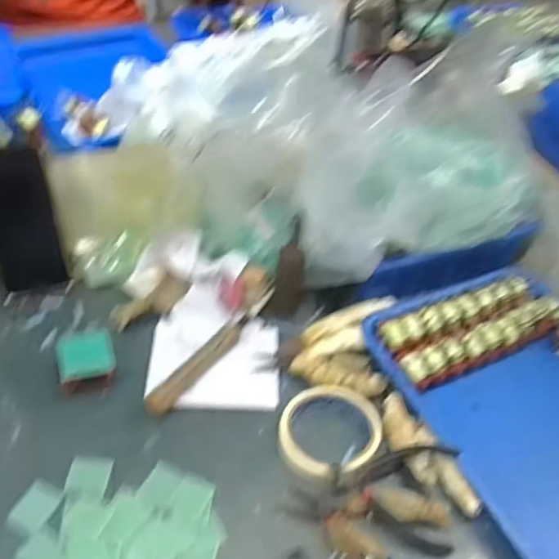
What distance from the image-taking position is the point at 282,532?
0.485 metres

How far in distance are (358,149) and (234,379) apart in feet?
0.846

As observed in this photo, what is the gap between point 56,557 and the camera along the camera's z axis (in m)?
0.455

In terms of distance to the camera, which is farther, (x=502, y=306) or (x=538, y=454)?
(x=502, y=306)

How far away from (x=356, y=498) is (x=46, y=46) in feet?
3.311

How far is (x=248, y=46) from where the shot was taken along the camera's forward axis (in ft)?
2.339

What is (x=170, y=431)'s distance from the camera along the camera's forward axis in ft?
1.791

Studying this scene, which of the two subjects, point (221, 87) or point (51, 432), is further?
point (221, 87)

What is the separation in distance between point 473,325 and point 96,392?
1.317 ft

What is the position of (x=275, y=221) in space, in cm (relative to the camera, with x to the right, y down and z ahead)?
(-0.4, -6.0, 58.9)

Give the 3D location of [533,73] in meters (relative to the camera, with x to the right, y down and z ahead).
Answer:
(0.393, -0.319, 0.890)

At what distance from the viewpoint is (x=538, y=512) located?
1.780 ft

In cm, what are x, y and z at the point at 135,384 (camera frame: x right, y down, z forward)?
(-14.4, 10.5, 57.4)

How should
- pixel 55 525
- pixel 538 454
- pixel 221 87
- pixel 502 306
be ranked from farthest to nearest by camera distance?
pixel 221 87 > pixel 502 306 > pixel 538 454 > pixel 55 525

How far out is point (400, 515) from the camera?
0.496 metres

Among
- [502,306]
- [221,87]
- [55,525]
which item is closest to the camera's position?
[55,525]

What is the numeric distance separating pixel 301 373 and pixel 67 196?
0.312 meters

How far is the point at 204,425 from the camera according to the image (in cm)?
55.4

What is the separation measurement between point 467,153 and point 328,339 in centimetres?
27.0

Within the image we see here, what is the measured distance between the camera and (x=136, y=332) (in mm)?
622

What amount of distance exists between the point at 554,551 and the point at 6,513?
482 mm

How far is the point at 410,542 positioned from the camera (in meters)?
0.488

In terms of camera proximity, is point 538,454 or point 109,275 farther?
point 109,275
